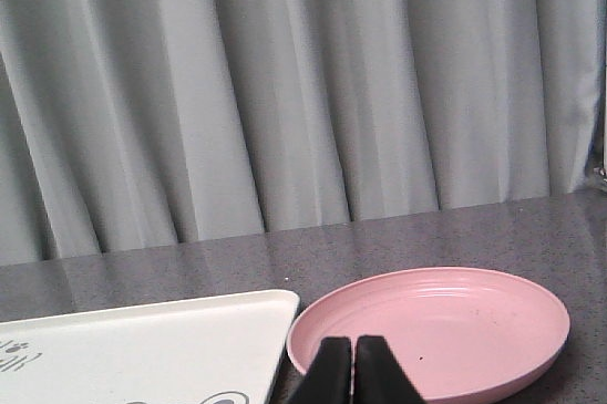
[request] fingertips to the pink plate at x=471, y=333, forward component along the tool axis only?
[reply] 262 mm
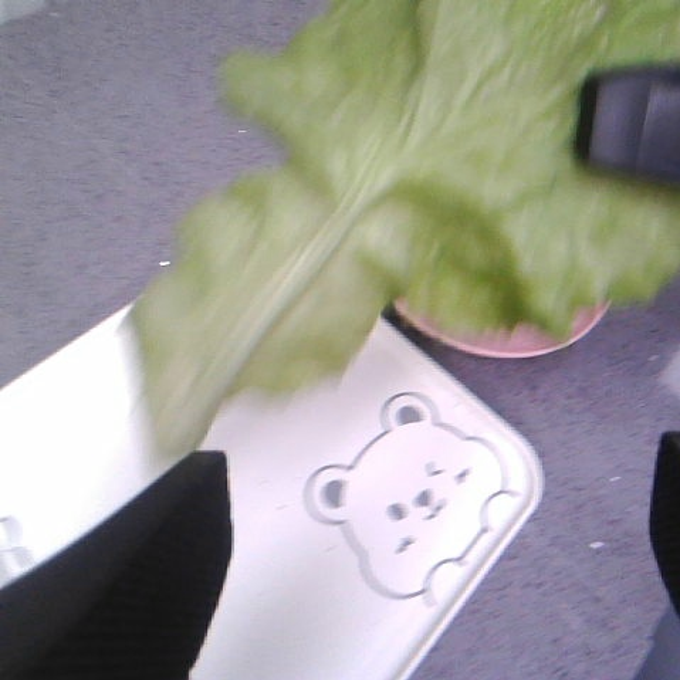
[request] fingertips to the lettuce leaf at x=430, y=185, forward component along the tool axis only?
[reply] 81 mm
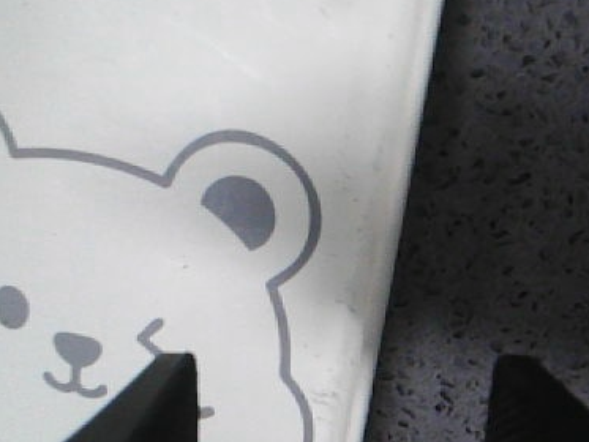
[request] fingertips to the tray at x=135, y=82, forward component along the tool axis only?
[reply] 68 mm
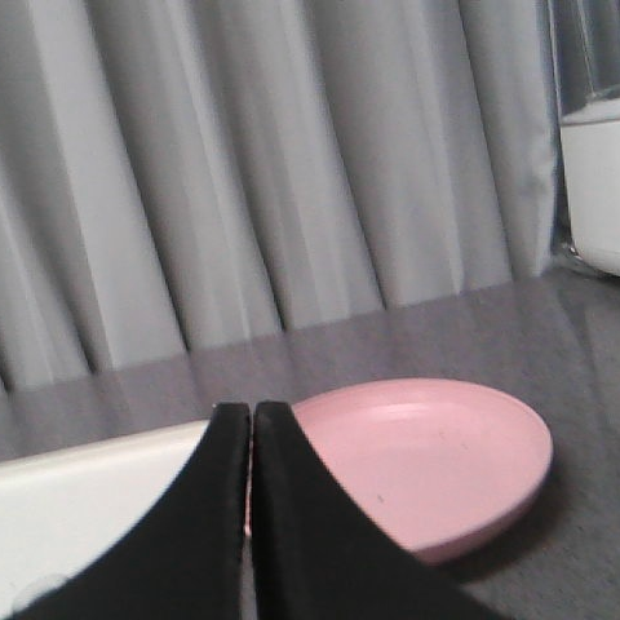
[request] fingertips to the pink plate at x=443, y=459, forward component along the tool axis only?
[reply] 243 mm
